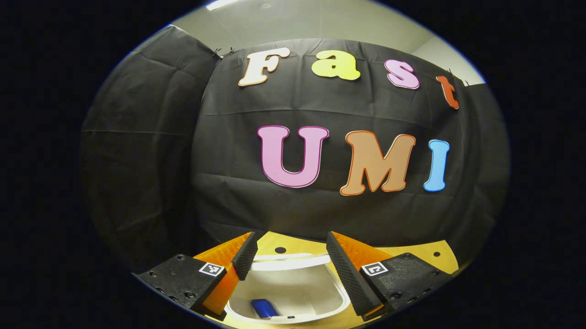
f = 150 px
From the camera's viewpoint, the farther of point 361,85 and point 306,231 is point 306,231.
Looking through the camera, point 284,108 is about 59 centimetres away.
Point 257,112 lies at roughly 62 centimetres from the camera.
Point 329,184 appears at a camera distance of 59 centimetres.
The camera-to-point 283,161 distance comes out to 63 centimetres.
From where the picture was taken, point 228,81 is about 63 centimetres away.
